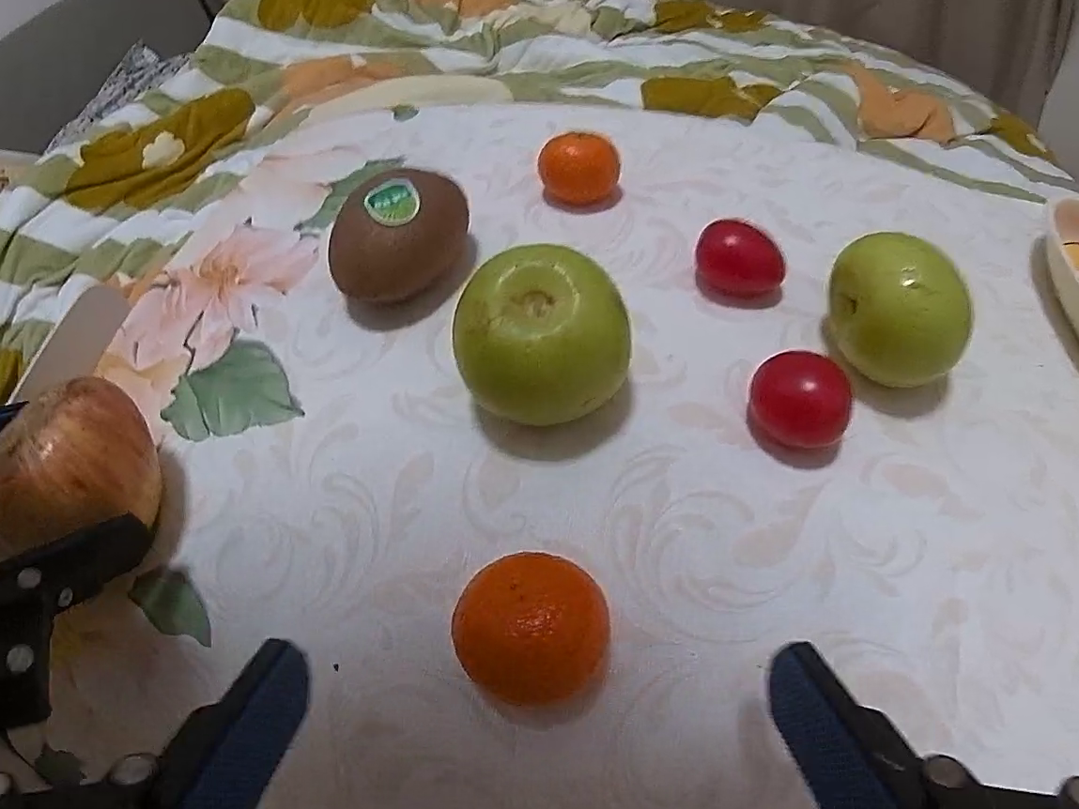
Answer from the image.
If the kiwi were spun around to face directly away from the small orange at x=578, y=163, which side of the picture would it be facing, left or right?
left
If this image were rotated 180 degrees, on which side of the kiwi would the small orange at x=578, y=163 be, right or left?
left
